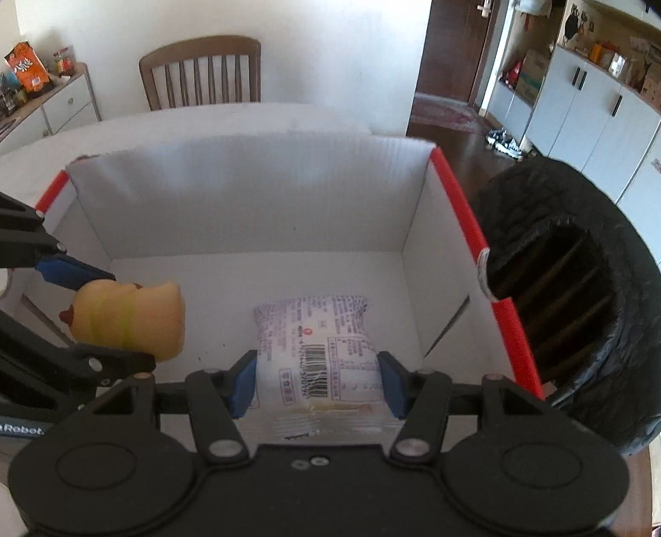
- What's the range from the camera to the wooden chair @ (201, 73)?
A. 930 millimeters B. 587 millimeters
- A.
- Give the depth of the white table @ (251, 116) relative to the camera.
A. 203 millimeters B. 138 millimeters C. 441 millimeters D. 299 millimeters
- C.
- Work out how far the white table @ (251, 116) is from the wooden chair @ (201, 73).
A. 412 millimeters B. 1434 millimeters C. 769 millimeters
- C.
- Please estimate how far the spot at (303, 28) lies from the spot at (316, 122).
A. 1550 millimeters B. 3215 millimeters C. 747 millimeters D. 360 millimeters
- C.
- How far is the spot at (370, 120) from me, looking through this camera?
A. 1164 millimeters B. 1716 millimeters
- A.
